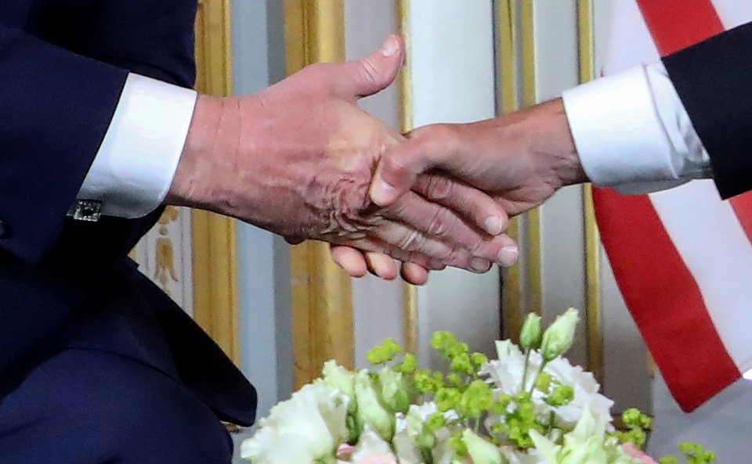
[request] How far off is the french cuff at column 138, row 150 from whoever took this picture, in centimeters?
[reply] 75.8 centimeters
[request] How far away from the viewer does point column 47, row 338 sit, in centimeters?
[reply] 82.1 centimeters
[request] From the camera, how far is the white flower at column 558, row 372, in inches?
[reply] 30.4 inches
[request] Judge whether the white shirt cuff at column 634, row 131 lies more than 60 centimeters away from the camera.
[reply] yep
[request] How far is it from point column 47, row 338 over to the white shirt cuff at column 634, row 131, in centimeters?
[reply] 38.7 centimeters
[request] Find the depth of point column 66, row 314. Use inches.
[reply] 32.6 inches
